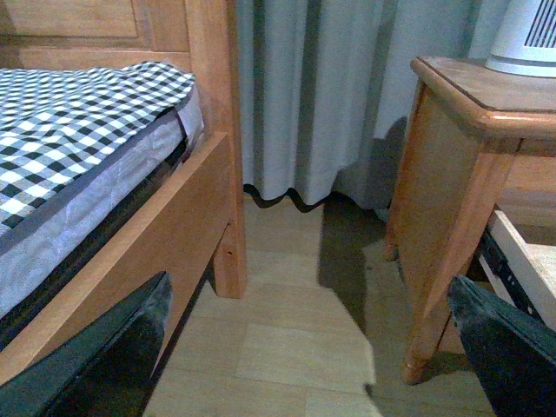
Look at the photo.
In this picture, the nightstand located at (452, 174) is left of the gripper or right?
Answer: right
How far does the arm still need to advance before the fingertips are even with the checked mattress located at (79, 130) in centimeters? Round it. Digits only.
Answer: 22
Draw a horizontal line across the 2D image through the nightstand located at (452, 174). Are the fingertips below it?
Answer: yes
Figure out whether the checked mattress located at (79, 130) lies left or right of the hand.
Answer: left
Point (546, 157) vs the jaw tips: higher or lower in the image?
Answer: higher
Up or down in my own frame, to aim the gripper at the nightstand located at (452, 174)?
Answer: down
